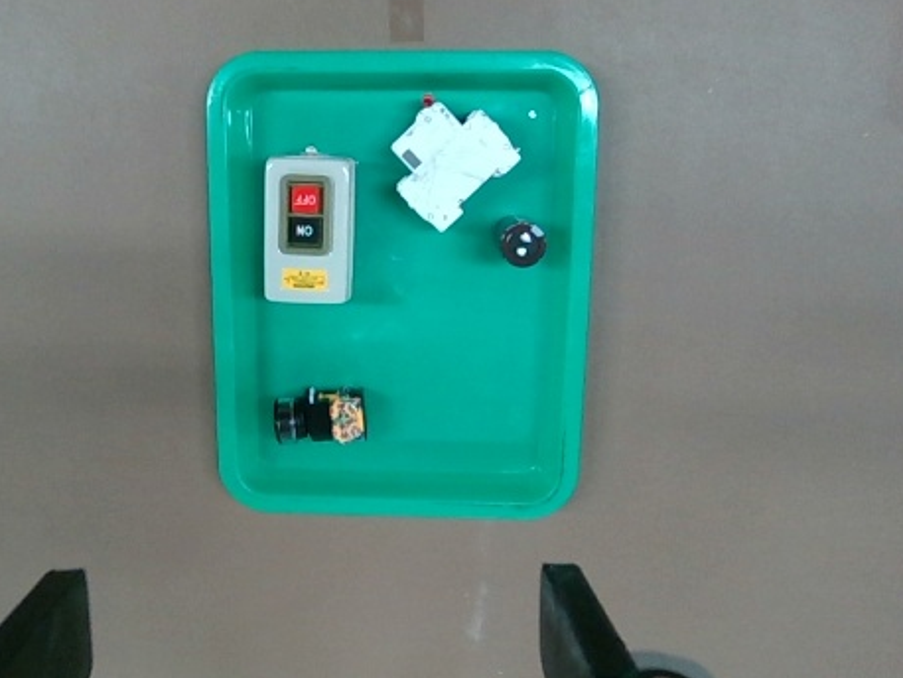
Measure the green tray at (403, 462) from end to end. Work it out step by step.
Actual size ≈ 33.2 cm
Edges: (395, 515), (403, 52)
Apparent size = √((403 − 395)² + (515 − 52)²) = 463 px
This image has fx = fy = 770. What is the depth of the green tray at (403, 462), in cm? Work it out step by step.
Depth = focal length × actual size ÷ apparent size = 770 × 33.2 ÷ 463 = 55.2 cm
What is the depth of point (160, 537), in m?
0.612
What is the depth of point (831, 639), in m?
0.595
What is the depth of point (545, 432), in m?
0.568
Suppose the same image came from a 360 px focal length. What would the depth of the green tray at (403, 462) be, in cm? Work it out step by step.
Depth = focal length × actual size ÷ apparent size = 360 × 33.2 ÷ 463 = 25.8 cm
